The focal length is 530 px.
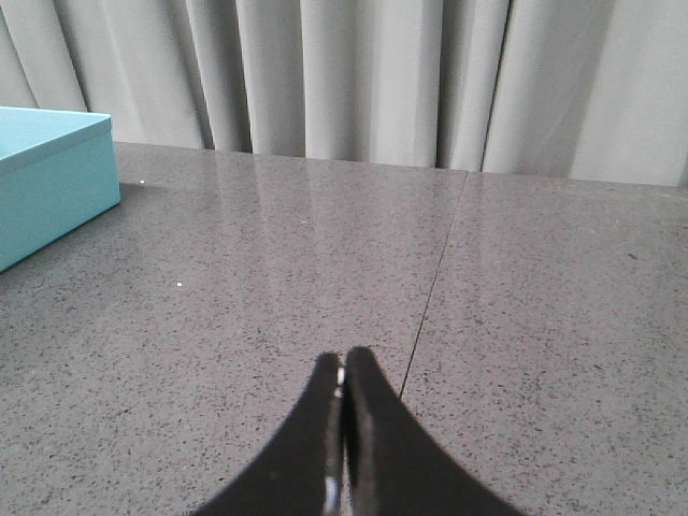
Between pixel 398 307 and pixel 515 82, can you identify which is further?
pixel 515 82

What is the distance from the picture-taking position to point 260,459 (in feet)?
0.242

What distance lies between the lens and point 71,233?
1.834 feet

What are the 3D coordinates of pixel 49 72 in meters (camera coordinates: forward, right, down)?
(0.817, -0.445, -0.265)

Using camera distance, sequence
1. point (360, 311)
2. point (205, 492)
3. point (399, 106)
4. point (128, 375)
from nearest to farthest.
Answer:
1. point (205, 492)
2. point (128, 375)
3. point (360, 311)
4. point (399, 106)

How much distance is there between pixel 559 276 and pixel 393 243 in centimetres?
15.4

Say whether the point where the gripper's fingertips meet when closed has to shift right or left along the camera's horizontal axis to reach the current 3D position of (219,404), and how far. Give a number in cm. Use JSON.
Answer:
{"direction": "left", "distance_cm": 8.1}

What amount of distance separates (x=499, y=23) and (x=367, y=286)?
36.3cm

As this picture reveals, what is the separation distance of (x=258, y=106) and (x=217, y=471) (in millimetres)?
566

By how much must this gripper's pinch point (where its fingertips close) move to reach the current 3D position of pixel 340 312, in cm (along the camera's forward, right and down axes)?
(31.0, -0.4, 2.2)

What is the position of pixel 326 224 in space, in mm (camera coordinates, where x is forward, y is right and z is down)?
(568, -16, -23)

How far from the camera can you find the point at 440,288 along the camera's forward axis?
45.3 centimetres

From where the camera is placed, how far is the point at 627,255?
496 millimetres

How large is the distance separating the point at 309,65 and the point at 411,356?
459 millimetres

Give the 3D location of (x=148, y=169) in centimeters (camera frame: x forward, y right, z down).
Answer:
(72.2, -26.1, -10.4)

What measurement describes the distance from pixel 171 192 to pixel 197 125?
0.645 feet

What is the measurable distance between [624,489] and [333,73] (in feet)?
1.890

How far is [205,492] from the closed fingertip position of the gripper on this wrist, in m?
0.212

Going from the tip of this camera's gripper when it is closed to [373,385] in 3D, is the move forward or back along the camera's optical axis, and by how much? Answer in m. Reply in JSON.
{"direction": "back", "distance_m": 0.021}

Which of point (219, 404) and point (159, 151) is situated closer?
point (219, 404)

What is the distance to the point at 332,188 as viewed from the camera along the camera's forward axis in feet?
2.143

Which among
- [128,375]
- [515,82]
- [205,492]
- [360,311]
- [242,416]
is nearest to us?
[205,492]

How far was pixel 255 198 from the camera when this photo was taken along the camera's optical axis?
2.075 feet

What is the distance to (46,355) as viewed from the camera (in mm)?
390

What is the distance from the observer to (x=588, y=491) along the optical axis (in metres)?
0.282

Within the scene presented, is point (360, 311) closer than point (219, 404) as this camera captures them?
No

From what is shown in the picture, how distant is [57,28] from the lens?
31.10 inches
